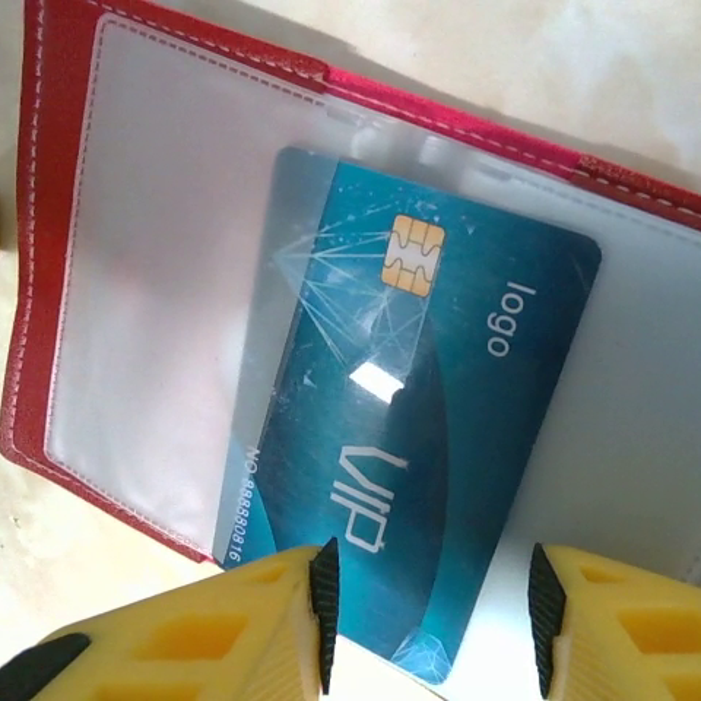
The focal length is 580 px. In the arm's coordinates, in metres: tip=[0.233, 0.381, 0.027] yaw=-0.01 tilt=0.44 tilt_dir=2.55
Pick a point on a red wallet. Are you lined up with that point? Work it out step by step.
Red wallet: pixel (54, 175)
Where the gripper would land: (458, 535)
Error right in the picture ≈ -0.092 m
Error up in the picture ≈ 0.067 m
Picture right, in the arm's axes = (cos(yaw), sin(yaw)) = (cos(-0.01), sin(-0.01)) = (1.000, -0.010)
Picture up, in the arm's axes = (-sin(yaw), cos(yaw)) = (0.010, 1.000)
Move = error right × picture right + error up × picture up = -0.092 × (1.000, -0.010) + 0.067 × (0.010, 1.000) = (-0.091, 0.068) m
Target = tip + move = (0.233, 0.381) + (-0.091, 0.068) = (0.142, 0.449) m
Length of the move = √((-0.091)² + 0.068²) = 0.114 m
Lined up (within 0.02 m)? 0.114 ≥ 0.02, so no
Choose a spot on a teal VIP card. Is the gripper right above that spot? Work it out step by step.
Teal VIP card: pixel (402, 424)
Where the gripper would land: (458, 535)
Error right in the picture ≈ -0.011 m
Error up in the picture ≈ 0.021 m
Picture right, in the arm's axes = (cos(yaw), sin(yaw)) = (cos(-0.01), sin(-0.01)) = (1.000, -0.010)
Picture up, in the arm's axes = (-sin(yaw), cos(yaw)) = (0.010, 1.000)
Move = error right × picture right + error up × picture up = -0.011 × (1.000, -0.010) + 0.021 × (0.010, 1.000) = (-0.011, 0.021) m
Target = tip + move = (0.233, 0.381) + (-0.011, 0.021) = (0.222, 0.402) m
Length of the move = √((-0.011)² + 0.021²) = 0.024 m
Lined up (within 0.02 m)? 0.024 ≥ 0.02, so no
